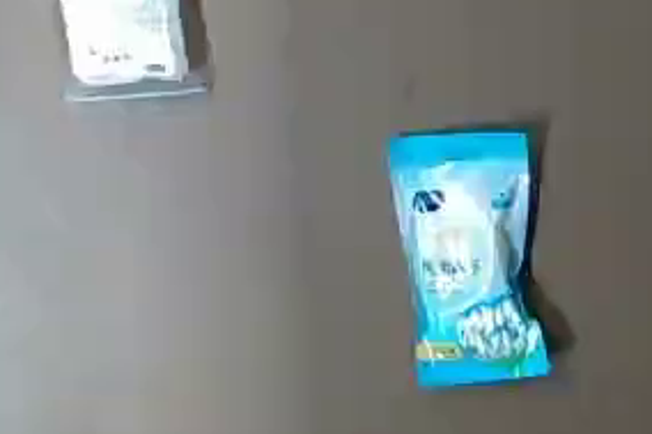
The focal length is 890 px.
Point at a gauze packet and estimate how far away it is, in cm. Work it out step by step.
Pixel: (460, 184)
Edge pixels: (456, 133), (480, 382)
Apparent span = √((480 − 456)² + (382 − 133)²) = 250 px
Physical span ≈ 17.2 cm
Depth = focal length × physical span / apparent span = 890 × 17.2 / 250 = 61.2 cm
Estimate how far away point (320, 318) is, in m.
0.622
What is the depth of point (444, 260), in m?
0.601
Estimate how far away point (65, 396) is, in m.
0.637
